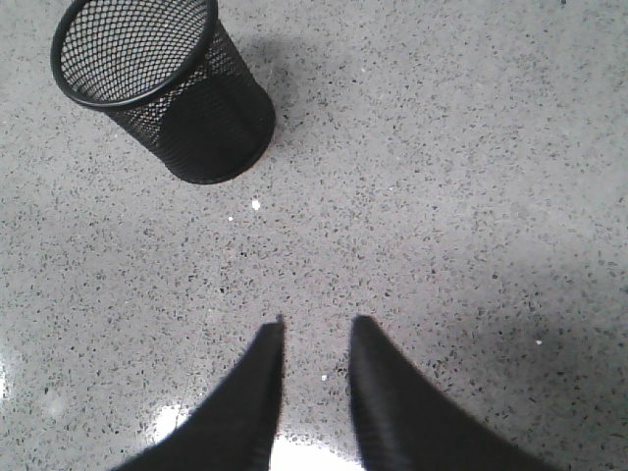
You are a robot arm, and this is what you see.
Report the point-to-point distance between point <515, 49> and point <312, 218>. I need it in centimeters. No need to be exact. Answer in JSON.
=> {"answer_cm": 16}
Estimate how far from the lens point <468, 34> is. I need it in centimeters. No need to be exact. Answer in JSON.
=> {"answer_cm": 30}
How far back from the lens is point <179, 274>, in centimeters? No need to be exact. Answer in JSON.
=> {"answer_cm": 29}
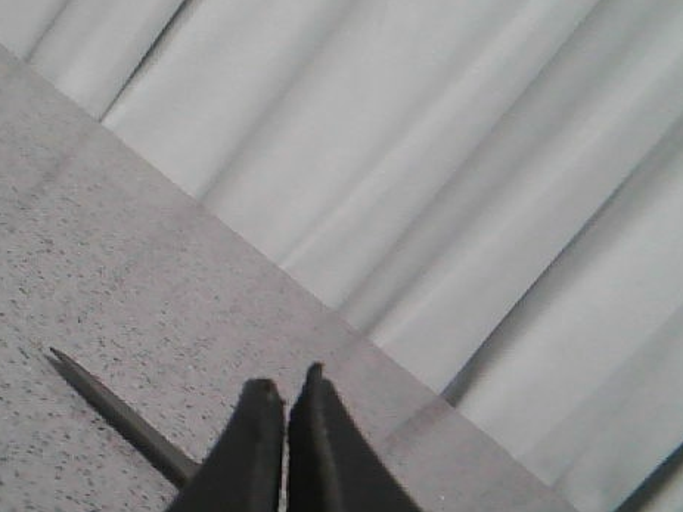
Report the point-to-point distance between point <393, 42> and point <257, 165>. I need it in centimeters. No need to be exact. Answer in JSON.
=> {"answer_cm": 15}
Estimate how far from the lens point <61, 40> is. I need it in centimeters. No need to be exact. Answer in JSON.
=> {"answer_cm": 55}
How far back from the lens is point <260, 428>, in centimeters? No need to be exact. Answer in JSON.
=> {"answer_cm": 9}
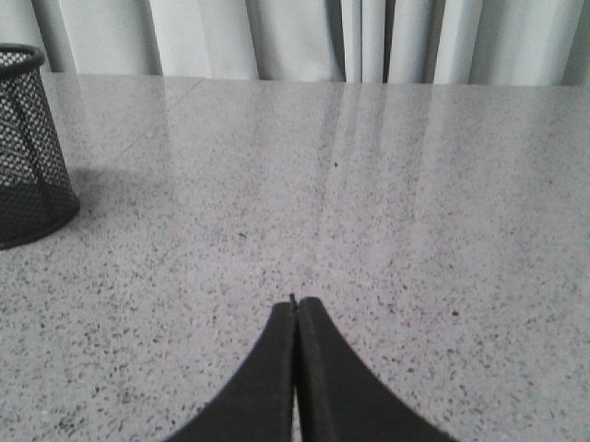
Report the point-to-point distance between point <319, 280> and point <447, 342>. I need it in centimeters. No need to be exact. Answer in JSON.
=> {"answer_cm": 7}
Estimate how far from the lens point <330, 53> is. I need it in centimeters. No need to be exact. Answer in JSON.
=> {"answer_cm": 61}
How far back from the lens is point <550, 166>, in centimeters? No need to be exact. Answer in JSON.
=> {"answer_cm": 36}
